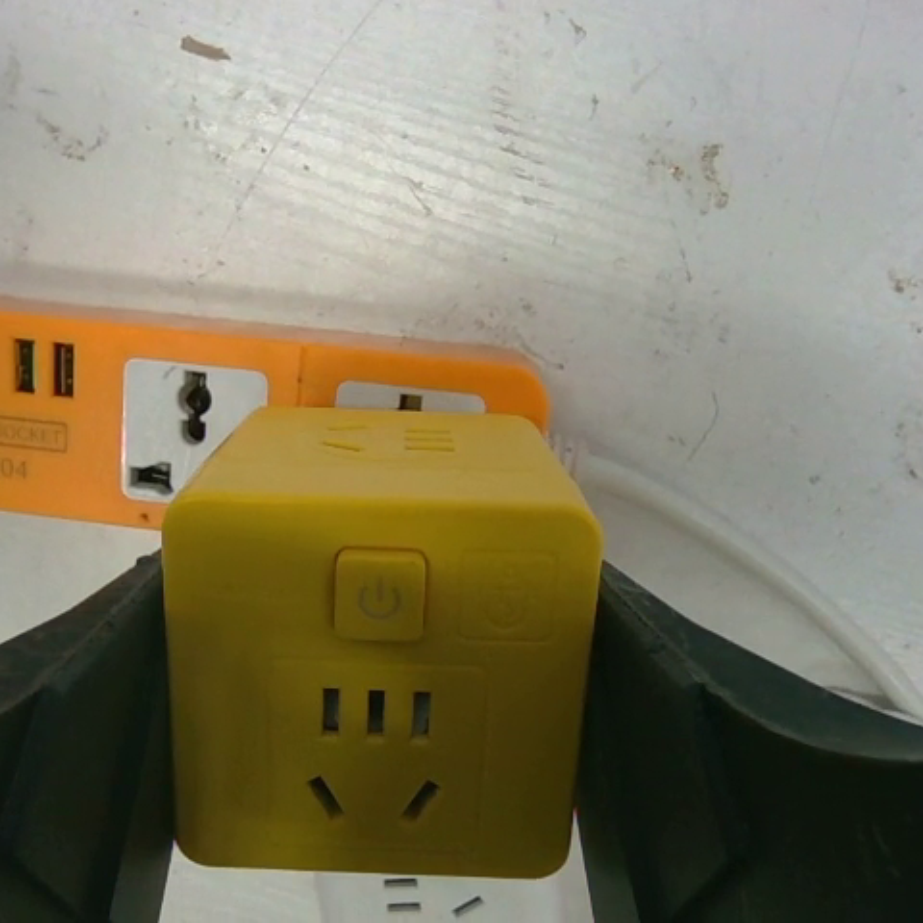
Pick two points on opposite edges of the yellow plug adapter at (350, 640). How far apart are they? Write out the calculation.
True size ≈ 5.5 cm
Opposite edges: (168, 635), (587, 648)
Size in pixels = sqrt((587 - 168)^2 + (648 - 635)^2) = 419 px
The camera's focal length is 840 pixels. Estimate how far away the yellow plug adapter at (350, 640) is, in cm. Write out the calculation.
Distance = focal length * true size / size in pixels = 840 * 5.5 / 419 = 11.0 cm
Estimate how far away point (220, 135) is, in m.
0.21
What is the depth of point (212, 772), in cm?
11.3
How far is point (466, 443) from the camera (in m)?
0.14
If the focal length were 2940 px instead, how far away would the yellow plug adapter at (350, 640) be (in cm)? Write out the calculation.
Distance = focal length * true size / size in pixels = 2940 * 5.5 / 419 = 38.6 cm
